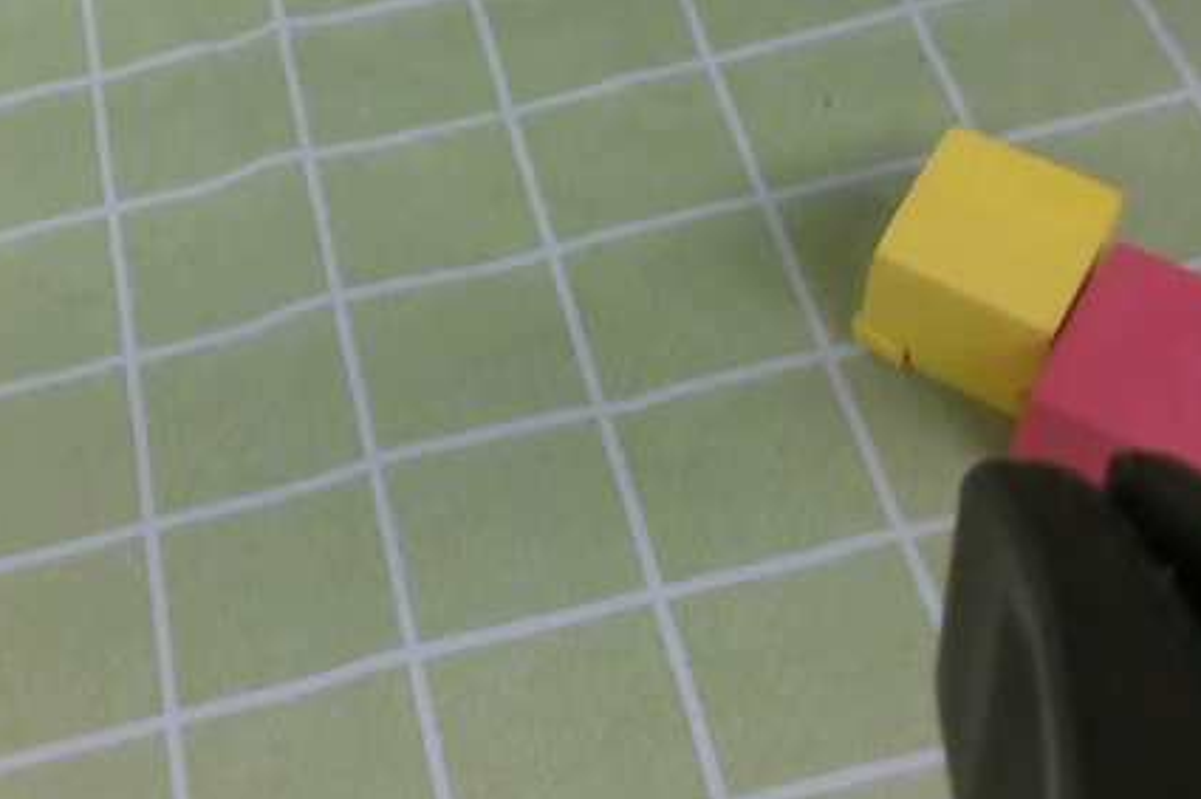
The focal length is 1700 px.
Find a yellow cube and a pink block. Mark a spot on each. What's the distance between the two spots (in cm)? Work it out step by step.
Yellow cube: pixel (996, 241), depth ≈ 32.6 cm
Pink block: pixel (1171, 362), depth ≈ 30.7 cm
Difference across the image ≈ 3.2 cm
Depth difference = 32.6 - 30.7 = 1.9 cm
Total distance = √(difference across the image² + depth difference²) = √(3.2² + 1.9²) = 3.7 cm
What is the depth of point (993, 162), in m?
0.34
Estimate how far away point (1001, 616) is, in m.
0.10
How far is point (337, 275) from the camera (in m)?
0.38
